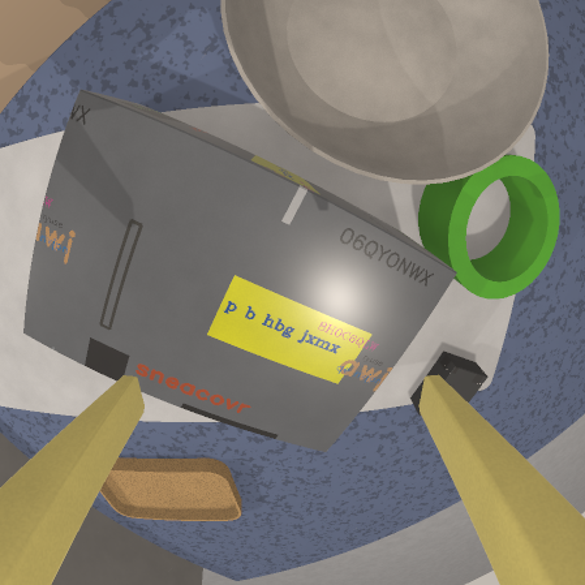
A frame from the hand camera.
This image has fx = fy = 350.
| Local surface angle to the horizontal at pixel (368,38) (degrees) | 0 |
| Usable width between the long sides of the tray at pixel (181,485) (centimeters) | 10.2 |
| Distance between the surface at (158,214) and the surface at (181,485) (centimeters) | 33.8 |
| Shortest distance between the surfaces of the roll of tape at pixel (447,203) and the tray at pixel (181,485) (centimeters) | 28.8 |
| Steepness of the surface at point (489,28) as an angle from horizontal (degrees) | 53 |
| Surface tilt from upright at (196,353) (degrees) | 90 |
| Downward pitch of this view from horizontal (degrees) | 65 |
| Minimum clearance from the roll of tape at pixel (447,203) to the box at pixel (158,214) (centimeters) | 1.5 |
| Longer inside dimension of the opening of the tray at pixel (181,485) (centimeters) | 16.4 |
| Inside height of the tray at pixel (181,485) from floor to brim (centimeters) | 1.6 |
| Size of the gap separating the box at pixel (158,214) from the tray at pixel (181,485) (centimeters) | 14.4 |
